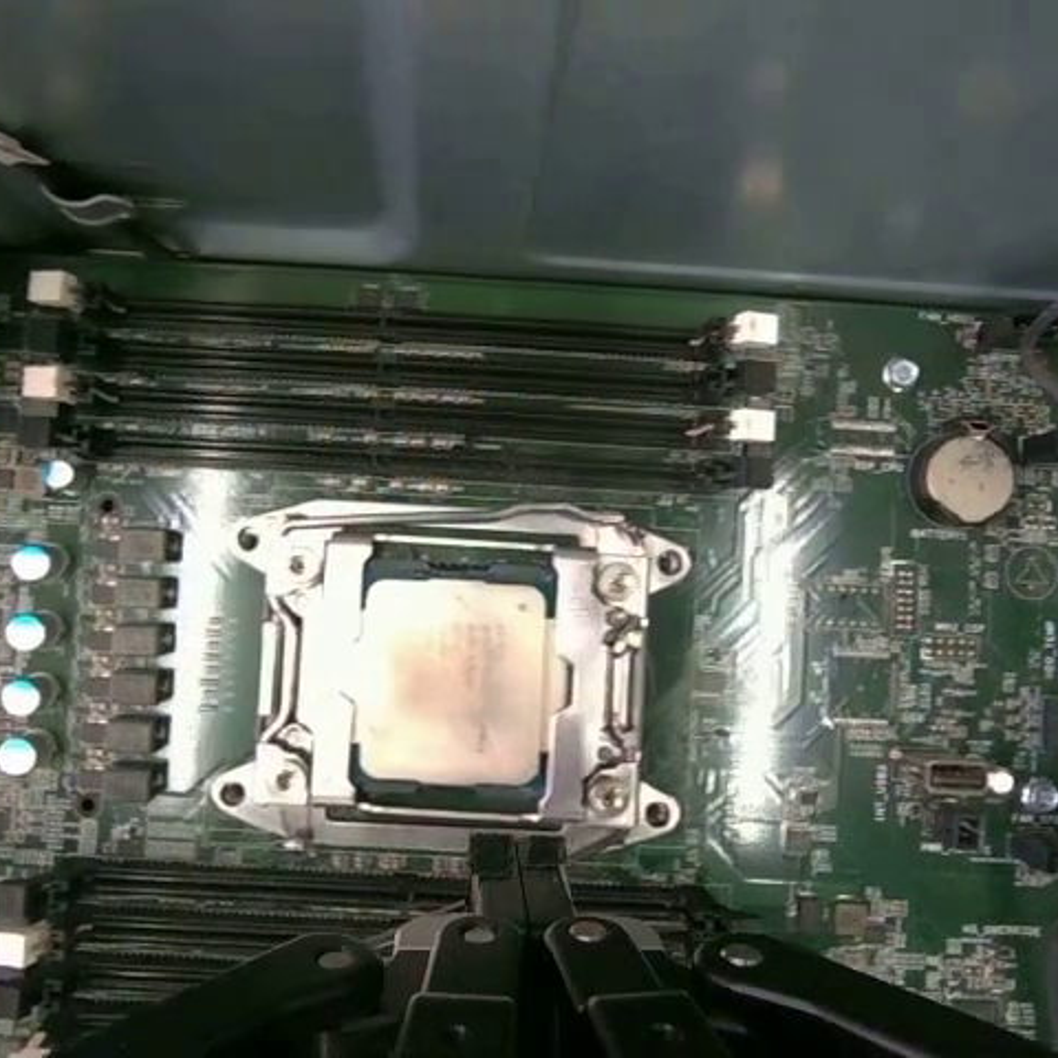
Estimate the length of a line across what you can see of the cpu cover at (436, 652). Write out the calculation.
Physical size ≈ 7.5 cm
Endpoints: (428, 848), (442, 507)
Apparent size = √((442 - 428)² + (848 - 507)²) = 341 px
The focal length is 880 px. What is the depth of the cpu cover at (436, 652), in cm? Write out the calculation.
Distance from the camera = focal length × physical size / apparent size = 880 × 7.5 / 341 = 19.4 cm
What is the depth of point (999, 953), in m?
0.195
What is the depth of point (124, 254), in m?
0.196
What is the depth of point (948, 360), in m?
0.201
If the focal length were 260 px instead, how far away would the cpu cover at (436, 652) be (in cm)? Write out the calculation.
Distance from the camera = focal length × physical size / apparent size = 260 × 7.5 / 341 = 5.7 cm
